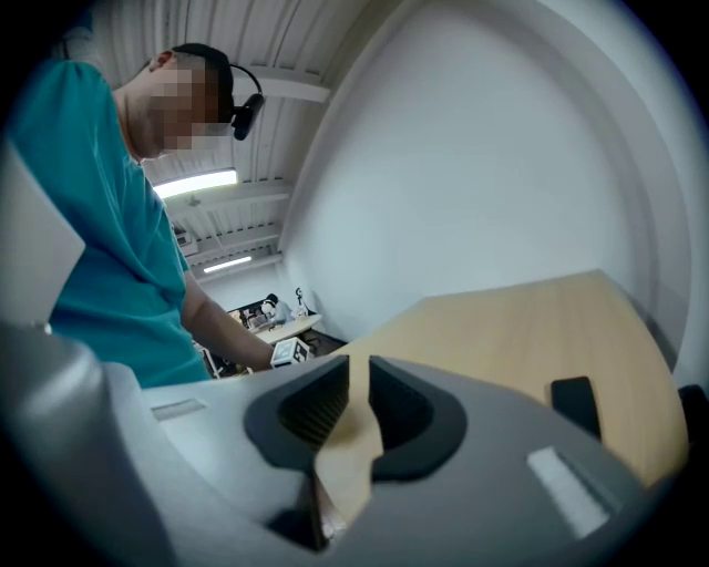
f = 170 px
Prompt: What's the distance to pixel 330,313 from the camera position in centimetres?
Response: 263

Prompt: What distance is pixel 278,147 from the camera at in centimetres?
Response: 162

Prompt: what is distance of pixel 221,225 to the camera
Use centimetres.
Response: 263

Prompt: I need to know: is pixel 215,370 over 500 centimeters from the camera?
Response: nope

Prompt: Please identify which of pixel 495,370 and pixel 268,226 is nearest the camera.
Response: pixel 495,370

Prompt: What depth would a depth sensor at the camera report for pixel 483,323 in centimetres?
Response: 48

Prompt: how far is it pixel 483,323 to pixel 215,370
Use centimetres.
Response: 378

